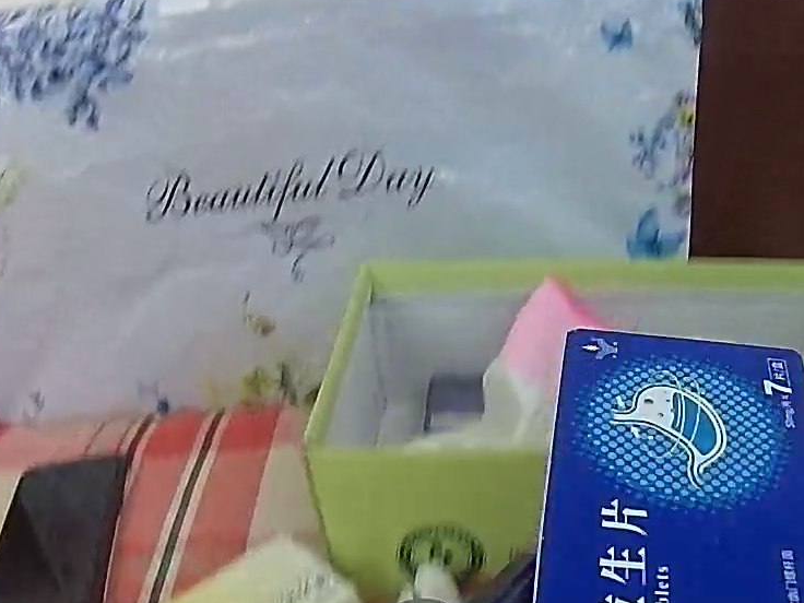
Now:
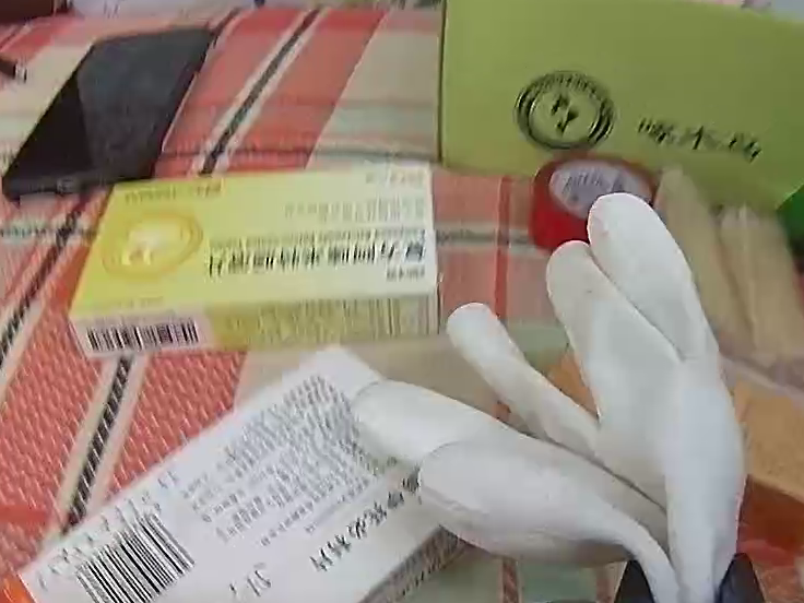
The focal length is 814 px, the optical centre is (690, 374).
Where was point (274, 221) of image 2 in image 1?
out of view
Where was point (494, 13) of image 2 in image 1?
[358, 487]
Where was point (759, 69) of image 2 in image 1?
hidden
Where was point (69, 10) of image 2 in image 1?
out of view
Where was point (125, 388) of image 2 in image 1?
out of view
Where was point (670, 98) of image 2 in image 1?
[531, 529]
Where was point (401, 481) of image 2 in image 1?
out of view
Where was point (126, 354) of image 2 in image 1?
out of view
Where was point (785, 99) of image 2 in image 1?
hidden
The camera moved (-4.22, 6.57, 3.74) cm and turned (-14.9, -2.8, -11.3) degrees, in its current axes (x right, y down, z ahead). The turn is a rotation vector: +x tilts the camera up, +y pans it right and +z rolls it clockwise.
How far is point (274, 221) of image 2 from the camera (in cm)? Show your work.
Same point in image 1: out of view, so can't triangulate
Depth by eye ≈ 23.1 cm
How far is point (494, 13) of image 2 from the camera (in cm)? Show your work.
Same point in image 1: (358, 487)
Lens distortion: too large to triangulate
Depth by eye ≈ 24.9 cm
